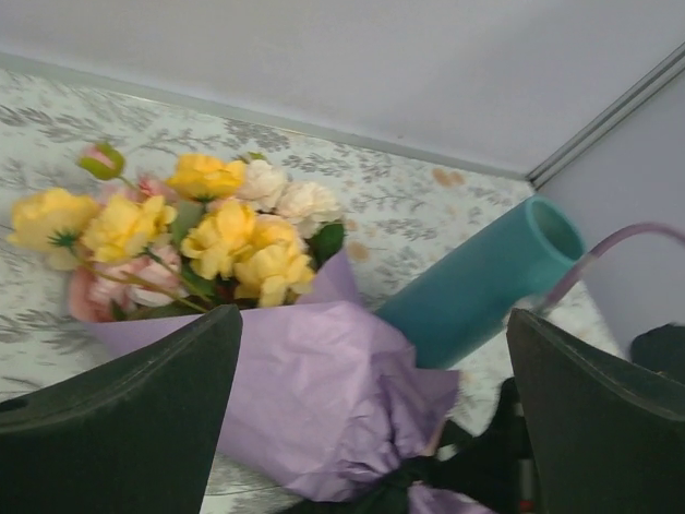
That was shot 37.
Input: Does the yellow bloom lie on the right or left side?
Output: left
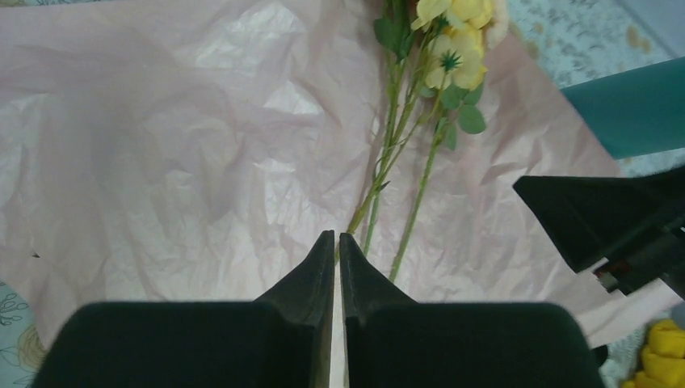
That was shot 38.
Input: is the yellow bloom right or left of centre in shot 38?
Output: right
